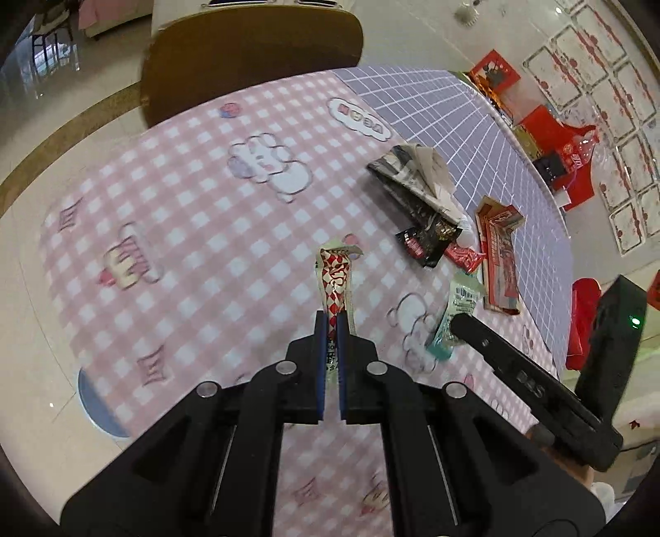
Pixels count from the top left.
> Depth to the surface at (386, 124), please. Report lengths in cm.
32.8 cm
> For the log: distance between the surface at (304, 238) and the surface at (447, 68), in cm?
121.1 cm
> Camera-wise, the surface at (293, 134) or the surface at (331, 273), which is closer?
the surface at (331, 273)
